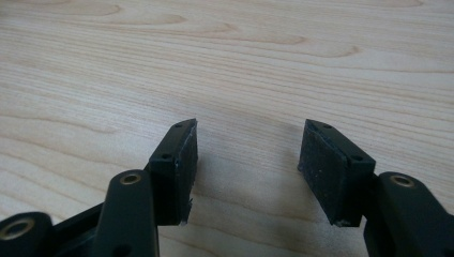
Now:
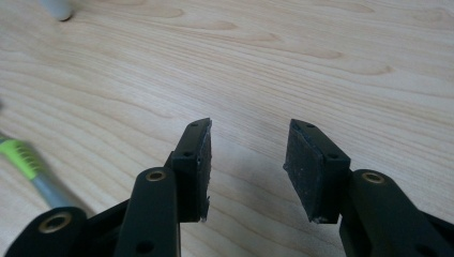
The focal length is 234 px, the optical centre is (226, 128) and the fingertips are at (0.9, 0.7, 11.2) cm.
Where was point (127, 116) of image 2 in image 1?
[54, 137]
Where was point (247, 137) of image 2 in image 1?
[212, 143]
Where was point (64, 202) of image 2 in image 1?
out of view
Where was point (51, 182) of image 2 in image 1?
out of view
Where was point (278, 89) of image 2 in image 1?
[243, 82]
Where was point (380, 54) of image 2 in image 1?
[344, 34]
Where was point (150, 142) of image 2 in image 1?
[87, 168]
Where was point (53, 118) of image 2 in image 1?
out of view
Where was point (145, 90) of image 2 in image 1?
[76, 102]
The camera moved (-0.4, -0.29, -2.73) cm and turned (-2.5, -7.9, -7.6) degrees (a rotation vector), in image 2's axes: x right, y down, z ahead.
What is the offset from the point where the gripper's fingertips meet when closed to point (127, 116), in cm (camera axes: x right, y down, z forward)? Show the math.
Match in image 1: (54, 137)
Lens distortion: small
Corrected for the turn = (54, 137) rotated by (2.5, 7.9, 7.6) degrees = (100, 108)
Shift in x = 100 − 127 = -27 px
Pixels from centre = 100 − 226 = -126 px
Depth = (focal length × move right − pixels from centre × move ahead) / shift = (234 × (-0.4) − (-126) × (-2.73)) / (-27) = (-93.6 − 343.98) / (-27) = -437.58 / (-27) = 16.2 cm
Right of the camera = (x − centre x) × depth / focal length = (127 − 226) × 16.2 / 234 = -6.9 cm
Down from the camera = (y − centre y) × depth / focal length = (116 − 128) × 16.2 / 234 = -0.8 cm
From the fingertips = (right, down, depth) − fingertips = (-6.9, -0.8, 16.2) − (0.9, 0.7, 11.2) = (-7.8, -1.5, 5.0) cm
Between the fingers? no
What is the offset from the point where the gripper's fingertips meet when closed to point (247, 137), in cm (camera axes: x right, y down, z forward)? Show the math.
Match in image 1: (212, 143)
Lens distortion: small
Corrected for the turn = (212, 143) rotated by (2.5, 7.9, 7.6) degrees = (243, 133)
Shift in x = 243 − 247 = -4 px, too small to triangulate
Estimated depth ≈ 14.2 cm
Right of the camera = (x − centre x) × depth / focal length = (247 − 226) × 14.2 / 234 = 1.3 cm
Down from the camera = (y − centre y) × depth / focal length = (137 − 128) × 14.2 / 234 = 0.5 cm
From the fingertips = (right, down, depth) − fingertips = (1.3, 0.5, 14.2) − (0.9, 0.7, 11.2) = (0.4, -0.2, 3.0) cm
Between the fingers? no
